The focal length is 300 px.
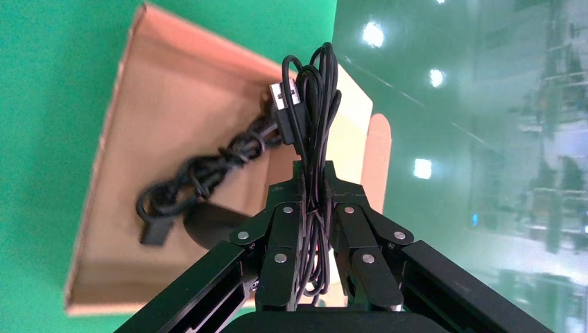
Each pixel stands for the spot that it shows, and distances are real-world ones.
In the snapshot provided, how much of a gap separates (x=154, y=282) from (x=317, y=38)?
14.00 inches

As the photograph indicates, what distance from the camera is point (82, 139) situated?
0.829 feet

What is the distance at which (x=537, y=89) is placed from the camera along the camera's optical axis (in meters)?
1.904

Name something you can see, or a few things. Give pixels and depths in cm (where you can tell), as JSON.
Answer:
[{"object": "black mouse", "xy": [208, 225], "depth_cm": 27.6}, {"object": "USB plug", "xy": [284, 97]}, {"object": "twisted black power cord", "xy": [202, 173]}, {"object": "brown box", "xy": [111, 208], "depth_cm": 26.4}]

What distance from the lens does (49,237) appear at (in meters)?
0.239

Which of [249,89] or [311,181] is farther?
[249,89]

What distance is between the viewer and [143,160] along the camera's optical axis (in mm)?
280

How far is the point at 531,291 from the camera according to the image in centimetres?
174.5

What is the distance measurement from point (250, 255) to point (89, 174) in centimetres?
22.5

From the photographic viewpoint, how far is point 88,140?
0.255 m

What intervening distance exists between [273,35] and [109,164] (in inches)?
9.30

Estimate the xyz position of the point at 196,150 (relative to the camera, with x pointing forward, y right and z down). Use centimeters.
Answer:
(31.1, -10.2, -2.0)

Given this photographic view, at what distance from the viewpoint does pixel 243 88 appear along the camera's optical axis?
0.343 meters

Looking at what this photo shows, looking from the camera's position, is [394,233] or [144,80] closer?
[394,233]

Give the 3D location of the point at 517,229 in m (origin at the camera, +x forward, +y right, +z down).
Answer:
(1.759, 1.301, 0.353)

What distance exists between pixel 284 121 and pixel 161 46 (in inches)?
8.36

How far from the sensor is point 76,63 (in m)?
0.250
